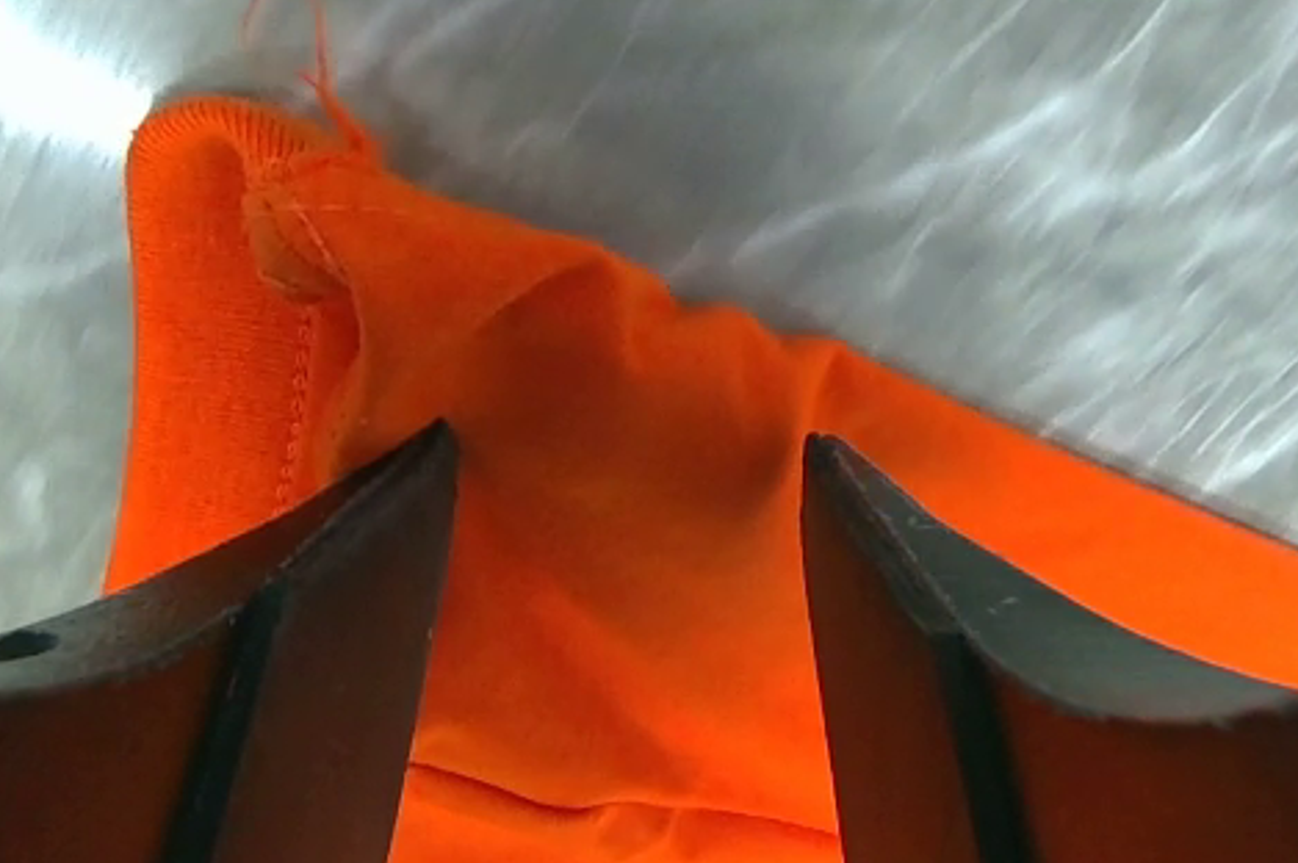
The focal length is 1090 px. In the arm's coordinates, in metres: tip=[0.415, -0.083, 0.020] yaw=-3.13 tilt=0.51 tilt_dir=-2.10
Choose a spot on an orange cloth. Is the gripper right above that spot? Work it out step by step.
Orange cloth: pixel (618, 814)
Where the gripper would land: (617, 440)
Gap right in the picture ~ -0.001 m
Gap up in the picture ~ -0.076 m
Picture right, in the arm's axes = (cos(yaw), sin(yaw)) = (cos(-3.13), sin(-3.13)) = (-1.000, -0.012)
Picture up, in the arm's axes = (-sin(yaw), cos(yaw)) = (0.012, -1.000)
Move = gap right * picture right + gap up * picture up = -0.001 * (-1.000, -0.012) + (-0.076) * (0.012, -1.000) = (0.000, 0.076) m
New position = tip + move = (0.415, -0.083) + (0.000, 0.076) = (0.415, -0.007) m
Length of the move = sqrt(0.000**2 + 0.076**2) = 0.076 m
Lined up (within 0.02 m)? 0.076 >= 0.02, so no
